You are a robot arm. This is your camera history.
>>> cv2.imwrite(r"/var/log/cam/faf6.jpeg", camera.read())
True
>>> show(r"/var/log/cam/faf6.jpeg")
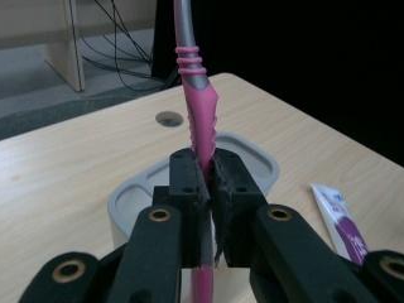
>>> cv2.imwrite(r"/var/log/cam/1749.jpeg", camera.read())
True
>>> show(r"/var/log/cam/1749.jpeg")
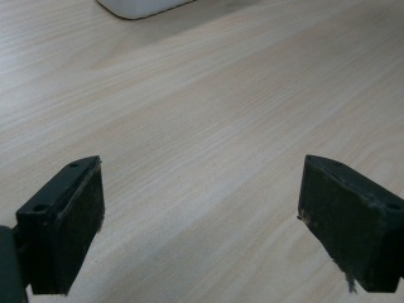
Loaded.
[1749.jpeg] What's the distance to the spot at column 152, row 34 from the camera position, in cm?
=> 23.1
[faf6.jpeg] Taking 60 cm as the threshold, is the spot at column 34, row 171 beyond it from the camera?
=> no
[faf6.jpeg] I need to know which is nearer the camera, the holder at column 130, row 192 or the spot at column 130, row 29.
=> holder at column 130, row 192
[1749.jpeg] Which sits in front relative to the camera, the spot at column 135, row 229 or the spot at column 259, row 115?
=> spot at column 135, row 229
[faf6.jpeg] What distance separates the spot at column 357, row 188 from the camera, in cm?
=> 42.9
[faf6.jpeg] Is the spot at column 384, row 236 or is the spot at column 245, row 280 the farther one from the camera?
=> spot at column 384, row 236
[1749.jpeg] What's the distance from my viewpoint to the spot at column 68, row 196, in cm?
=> 7.0
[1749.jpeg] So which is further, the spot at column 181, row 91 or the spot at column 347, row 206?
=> spot at column 181, row 91
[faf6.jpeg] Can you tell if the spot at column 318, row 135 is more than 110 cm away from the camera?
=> no
